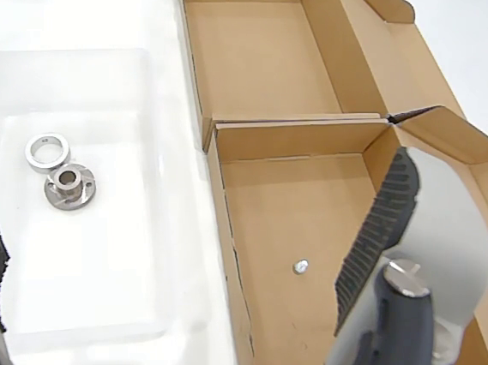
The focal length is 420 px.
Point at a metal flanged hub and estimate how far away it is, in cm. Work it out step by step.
Position in the image: (71, 186)
Opposite edges: (47, 198), (92, 175)
Size in the image = sqrt((92 - 47)^2 + (198 - 175)^2) = 51 px
True size: about 5.3 cm
Depth = focal length * true size / size in the image = 420 * 5.3 / 51 = 43.6 cm
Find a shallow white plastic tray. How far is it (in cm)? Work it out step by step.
Position in the image: (87, 274)
Opposite edges: (39, 52), (65, 344)
Size in the image = sqrt((65 - 39)^2 + (344 - 52)^2) = 293 px
True size: about 30.5 cm
Depth = focal length * true size / size in the image = 420 * 30.5 / 293 = 43.7 cm
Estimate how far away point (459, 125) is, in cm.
50.5
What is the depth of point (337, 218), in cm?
48.2
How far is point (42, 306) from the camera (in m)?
0.403
